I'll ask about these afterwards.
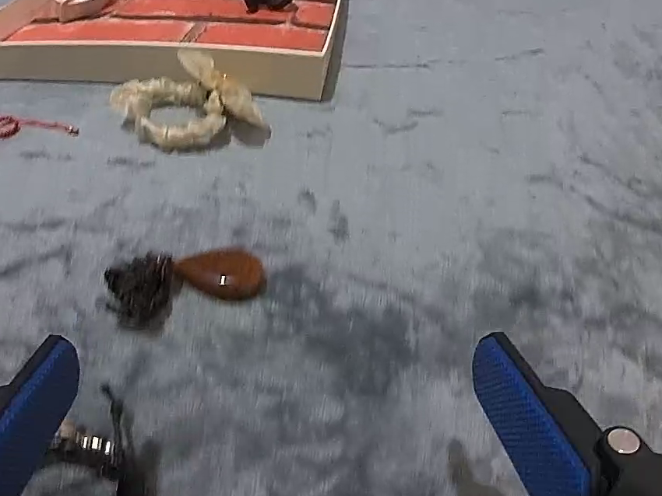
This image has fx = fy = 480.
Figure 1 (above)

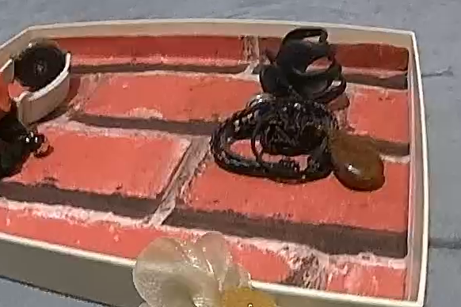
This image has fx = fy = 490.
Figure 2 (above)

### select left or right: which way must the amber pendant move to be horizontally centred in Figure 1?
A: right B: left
A: right

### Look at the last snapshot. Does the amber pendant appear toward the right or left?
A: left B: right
B: right

